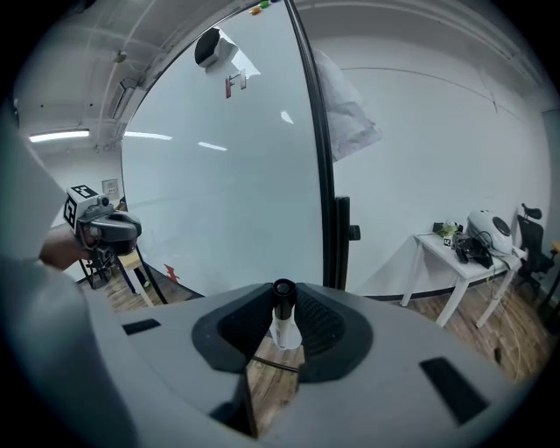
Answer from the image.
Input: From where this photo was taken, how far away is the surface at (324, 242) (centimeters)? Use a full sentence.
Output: From the viewpoint of this photo, the surface at (324, 242) is 21.1cm away.
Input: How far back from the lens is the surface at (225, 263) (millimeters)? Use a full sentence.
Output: In camera coordinates, the surface at (225, 263) has a depth of 313mm.
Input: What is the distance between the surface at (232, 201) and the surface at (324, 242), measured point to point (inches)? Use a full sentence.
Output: The actual distance between the surface at (232, 201) and the surface at (324, 242) is close to 7.5in.
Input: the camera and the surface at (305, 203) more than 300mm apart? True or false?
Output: False
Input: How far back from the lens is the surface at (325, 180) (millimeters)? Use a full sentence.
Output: Relative to the camera, the surface at (325, 180) sits at a depth of 185mm.
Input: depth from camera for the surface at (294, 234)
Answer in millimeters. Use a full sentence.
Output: In camera coordinates, the surface at (294, 234) has a depth of 230mm.
